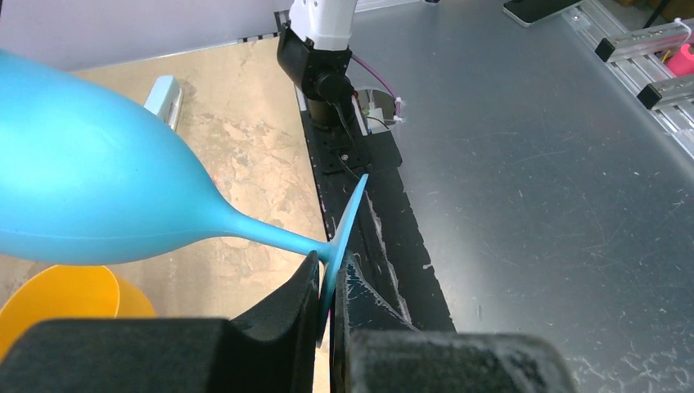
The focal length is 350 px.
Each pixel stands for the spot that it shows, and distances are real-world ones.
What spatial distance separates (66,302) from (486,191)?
455mm

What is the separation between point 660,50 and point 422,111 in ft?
1.41

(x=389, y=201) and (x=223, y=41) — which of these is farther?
(x=223, y=41)

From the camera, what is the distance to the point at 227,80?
0.60 m

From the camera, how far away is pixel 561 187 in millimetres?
461

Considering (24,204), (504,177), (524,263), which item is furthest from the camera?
(504,177)

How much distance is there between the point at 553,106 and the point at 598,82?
0.10 m

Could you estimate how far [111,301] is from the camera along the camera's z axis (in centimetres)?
30.7

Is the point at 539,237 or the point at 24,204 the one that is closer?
the point at 24,204

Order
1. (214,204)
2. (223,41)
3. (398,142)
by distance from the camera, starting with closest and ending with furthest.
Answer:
1. (214,204)
2. (398,142)
3. (223,41)

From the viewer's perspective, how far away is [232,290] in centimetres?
41.4

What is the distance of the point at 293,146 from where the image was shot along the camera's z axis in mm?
519

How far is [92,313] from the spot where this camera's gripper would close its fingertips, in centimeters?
27.8

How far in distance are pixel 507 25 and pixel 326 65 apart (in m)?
0.42

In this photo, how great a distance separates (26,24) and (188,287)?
1.804 feet

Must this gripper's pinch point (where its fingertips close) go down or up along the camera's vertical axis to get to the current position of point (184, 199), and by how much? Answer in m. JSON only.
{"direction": "up", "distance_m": 0.025}

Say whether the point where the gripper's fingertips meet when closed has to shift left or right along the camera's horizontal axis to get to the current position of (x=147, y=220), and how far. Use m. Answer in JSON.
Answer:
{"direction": "left", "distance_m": 0.070}

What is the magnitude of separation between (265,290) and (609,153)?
49.7 centimetres

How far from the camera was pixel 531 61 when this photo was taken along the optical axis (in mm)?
582

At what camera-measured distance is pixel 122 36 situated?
63.4 cm

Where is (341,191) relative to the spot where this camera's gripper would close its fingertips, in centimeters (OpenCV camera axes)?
(-0.6, -3.6, 32.4)

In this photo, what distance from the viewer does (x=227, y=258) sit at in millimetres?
435

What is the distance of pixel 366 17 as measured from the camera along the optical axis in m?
0.66

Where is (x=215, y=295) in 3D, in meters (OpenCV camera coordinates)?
(-0.160, 0.112, 0.411)

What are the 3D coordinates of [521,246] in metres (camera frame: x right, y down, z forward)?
(0.204, 0.056, 0.421)

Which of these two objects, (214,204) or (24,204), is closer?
(24,204)

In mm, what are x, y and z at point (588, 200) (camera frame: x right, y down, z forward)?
(304, 0, 449)
